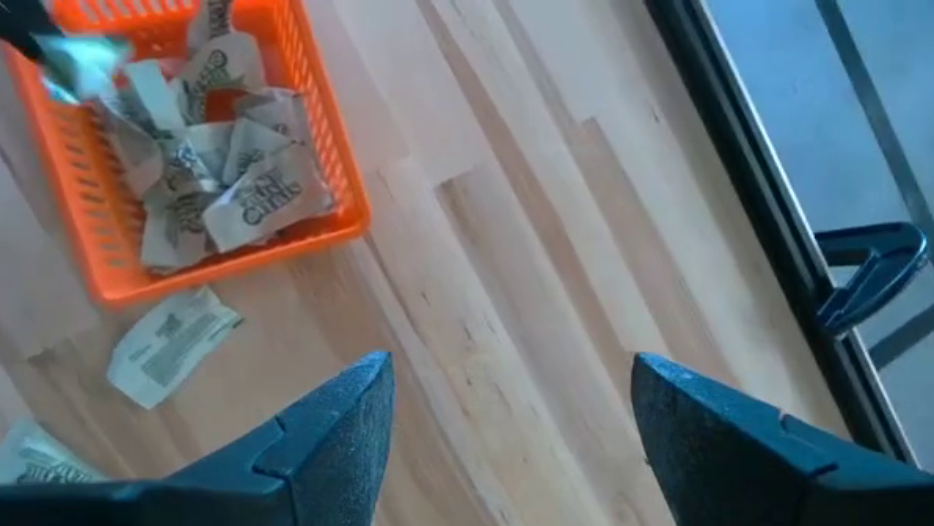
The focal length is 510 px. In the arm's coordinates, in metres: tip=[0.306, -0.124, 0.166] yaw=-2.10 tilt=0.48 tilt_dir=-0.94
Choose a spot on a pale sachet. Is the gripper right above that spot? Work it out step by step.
Pale sachet: pixel (32, 460)
Going straight down, the gripper lands at: (425, 341)
Gap right in the image ≈ -0.185 m
Gap up in the image ≈ -0.055 m
Image right, in the arm's axes = (cos(yaw), sin(yaw)) = (cos(-2.10), sin(-2.10)) = (-0.505, -0.863)
Image up, in the arm's axes = (-sin(yaw), cos(yaw)) = (0.863, -0.505)
Move = gap right × image right + gap up × image up = -0.185 × (-0.505, -0.863) + (-0.055) × (0.863, -0.505) = (0.046, 0.187) m
Target = tip + move = (0.306, -0.124) + (0.046, 0.187) = (0.352, 0.063) m
Length of the move = √(0.046² + 0.187²) = 0.193 m
Lined up (within 0.02 m)? 0.193 ≥ 0.02, so no
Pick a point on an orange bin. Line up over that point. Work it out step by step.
Orange bin: pixel (102, 211)
Going straight down, the gripper lands at: (425, 341)
Gap right in the image ≈ -0.144 m
Gap up in the image ≈ 0.057 m
Image right, in the arm's axes = (cos(yaw), sin(yaw)) = (cos(-2.10), sin(-2.10)) = (-0.505, -0.863)
Image up, in the arm's axes = (-sin(yaw), cos(yaw)) = (0.863, -0.505)
Move = gap right × image right + gap up × image up = -0.144 × (-0.505, -0.863) + 0.057 × (0.863, -0.505) = (0.122, 0.095) m
Target = tip + move = (0.306, -0.124) + (0.122, 0.095) = (0.428, -0.029) m
Length of the move = √(0.122² + 0.095²) = 0.155 m
Already lined up (within 0.02 m)? 0.155 ≥ 0.02, so no
